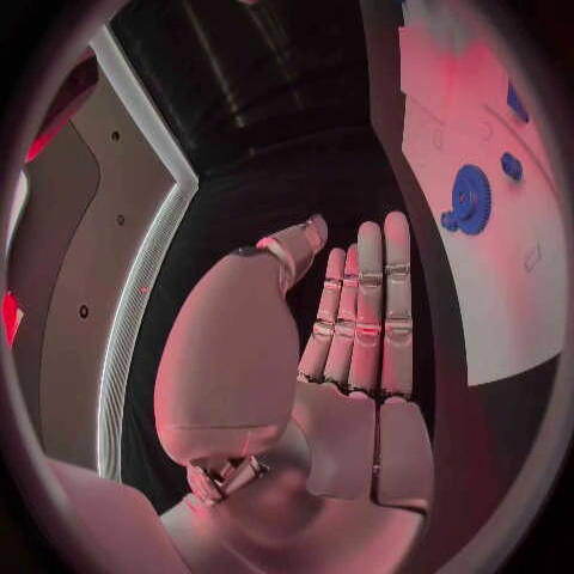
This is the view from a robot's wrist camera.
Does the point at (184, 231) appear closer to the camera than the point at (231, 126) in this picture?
no

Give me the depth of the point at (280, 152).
45.0 inches

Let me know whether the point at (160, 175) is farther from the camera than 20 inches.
yes

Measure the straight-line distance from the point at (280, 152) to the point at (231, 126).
19.4 inches

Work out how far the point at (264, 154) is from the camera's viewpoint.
48.0 inches

